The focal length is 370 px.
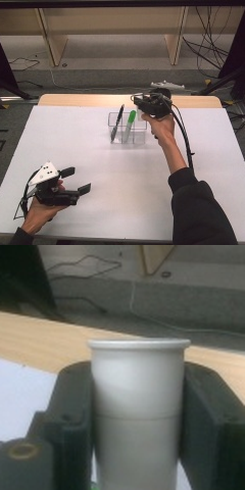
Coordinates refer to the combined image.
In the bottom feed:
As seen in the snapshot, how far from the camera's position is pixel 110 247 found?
214.2cm

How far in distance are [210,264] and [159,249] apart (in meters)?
0.257

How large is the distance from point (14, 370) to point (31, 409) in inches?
2.66

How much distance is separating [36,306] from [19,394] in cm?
111.7

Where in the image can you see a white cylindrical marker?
(137,443)

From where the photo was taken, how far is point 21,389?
14.54 inches

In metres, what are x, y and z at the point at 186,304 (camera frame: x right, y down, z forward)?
(0.274, -0.269, 1.601)

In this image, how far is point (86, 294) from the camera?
181.2 centimetres

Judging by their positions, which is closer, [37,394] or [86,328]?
[37,394]

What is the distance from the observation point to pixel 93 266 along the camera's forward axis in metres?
2.021

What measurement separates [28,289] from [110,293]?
515mm

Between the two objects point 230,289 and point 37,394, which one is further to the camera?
point 230,289

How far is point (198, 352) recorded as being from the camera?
38.9 cm

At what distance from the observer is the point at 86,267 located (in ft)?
6.620

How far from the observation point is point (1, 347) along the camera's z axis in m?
0.465

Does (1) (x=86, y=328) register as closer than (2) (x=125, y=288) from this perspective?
Yes

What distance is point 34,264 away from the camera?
130.0 centimetres

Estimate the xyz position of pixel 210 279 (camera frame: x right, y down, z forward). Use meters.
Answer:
(0.399, -0.402, 1.700)
